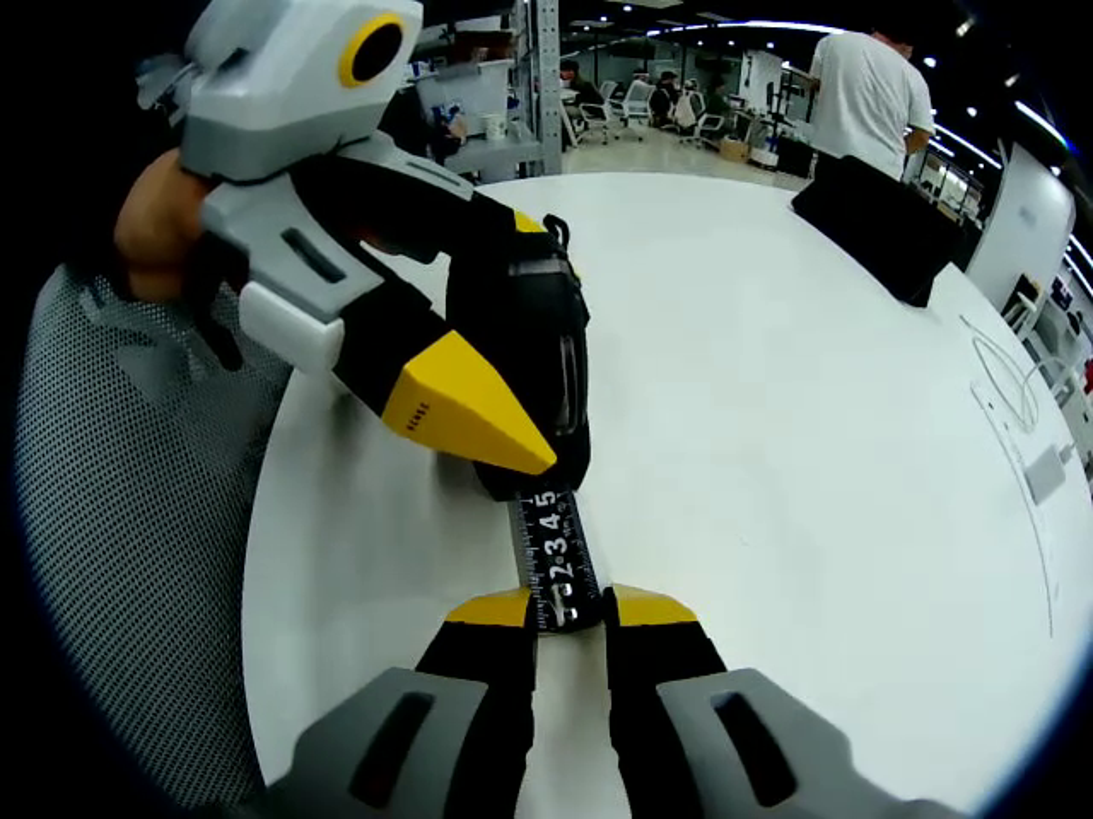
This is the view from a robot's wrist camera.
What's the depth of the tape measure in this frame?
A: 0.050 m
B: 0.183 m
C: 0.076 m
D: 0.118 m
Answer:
D
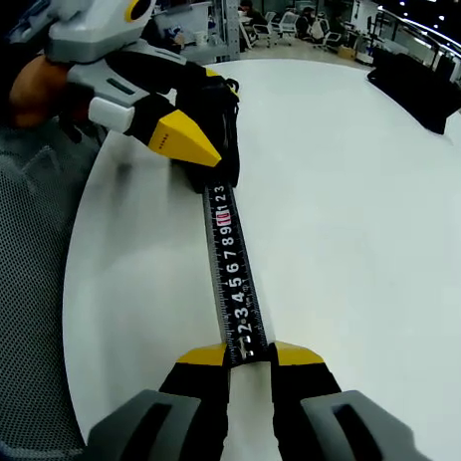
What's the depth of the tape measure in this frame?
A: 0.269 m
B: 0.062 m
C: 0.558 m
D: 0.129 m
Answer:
D
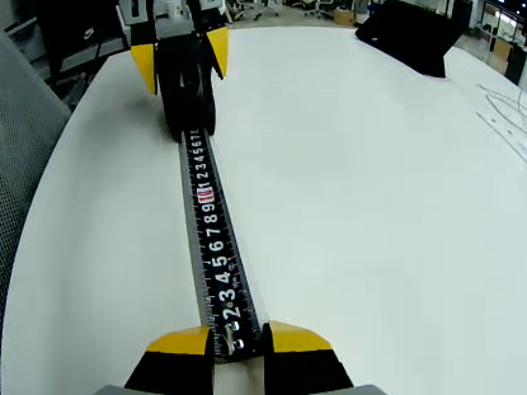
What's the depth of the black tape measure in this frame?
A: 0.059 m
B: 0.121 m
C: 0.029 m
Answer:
B
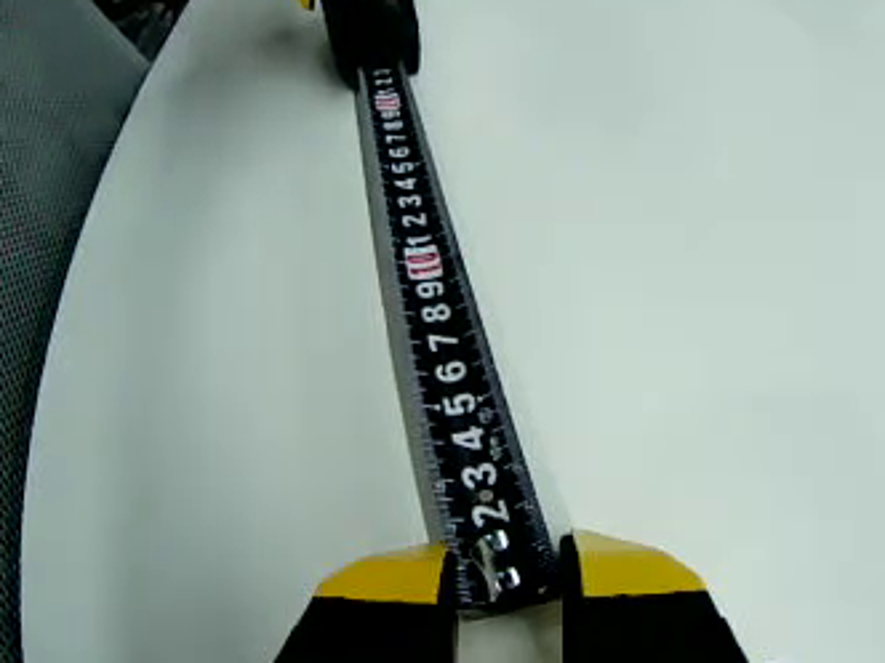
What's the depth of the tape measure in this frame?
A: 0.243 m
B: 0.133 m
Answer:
B
